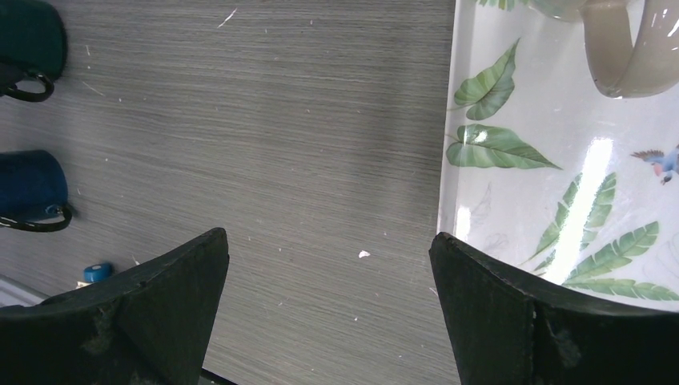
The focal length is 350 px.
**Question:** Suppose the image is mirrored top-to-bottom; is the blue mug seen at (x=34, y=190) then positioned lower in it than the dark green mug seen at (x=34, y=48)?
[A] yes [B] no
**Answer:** [B] no

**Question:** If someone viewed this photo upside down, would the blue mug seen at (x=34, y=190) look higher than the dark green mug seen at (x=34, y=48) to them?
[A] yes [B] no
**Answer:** [A] yes

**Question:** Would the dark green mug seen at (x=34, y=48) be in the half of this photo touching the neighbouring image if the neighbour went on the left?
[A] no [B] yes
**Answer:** [B] yes

